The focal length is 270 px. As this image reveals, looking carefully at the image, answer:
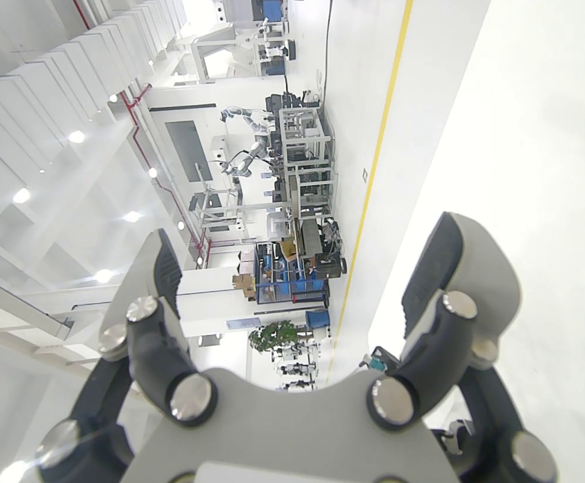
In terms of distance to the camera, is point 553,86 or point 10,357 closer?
point 553,86

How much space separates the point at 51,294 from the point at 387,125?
5767 mm

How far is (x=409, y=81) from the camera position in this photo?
1663 millimetres

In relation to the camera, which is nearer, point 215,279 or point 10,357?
point 10,357

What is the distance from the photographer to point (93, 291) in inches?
203.59

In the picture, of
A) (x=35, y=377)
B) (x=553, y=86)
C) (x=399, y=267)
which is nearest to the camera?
(x=553, y=86)

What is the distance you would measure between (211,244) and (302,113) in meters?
4.31

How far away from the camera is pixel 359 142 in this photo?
278.8 cm

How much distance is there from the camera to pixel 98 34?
368.6 cm

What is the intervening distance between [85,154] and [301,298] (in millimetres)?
4673

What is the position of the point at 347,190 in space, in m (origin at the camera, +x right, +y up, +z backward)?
(0.748, 0.715, -3.548)

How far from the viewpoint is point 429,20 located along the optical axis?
1.37 metres

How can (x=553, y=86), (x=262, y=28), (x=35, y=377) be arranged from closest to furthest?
(x=553, y=86) < (x=35, y=377) < (x=262, y=28)

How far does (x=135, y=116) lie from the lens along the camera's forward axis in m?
5.39

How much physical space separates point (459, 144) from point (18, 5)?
18.697 ft

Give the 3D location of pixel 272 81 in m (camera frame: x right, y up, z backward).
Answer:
(-0.475, 3.725, -5.698)

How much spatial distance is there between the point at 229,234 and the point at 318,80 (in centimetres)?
396.1

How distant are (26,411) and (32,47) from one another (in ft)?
17.43

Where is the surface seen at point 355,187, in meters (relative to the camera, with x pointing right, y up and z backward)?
(0.766, 0.678, -3.145)

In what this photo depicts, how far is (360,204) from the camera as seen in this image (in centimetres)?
305.6

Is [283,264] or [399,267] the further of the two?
[283,264]

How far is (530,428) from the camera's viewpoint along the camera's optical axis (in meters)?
0.28

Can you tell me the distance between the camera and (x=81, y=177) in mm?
4046
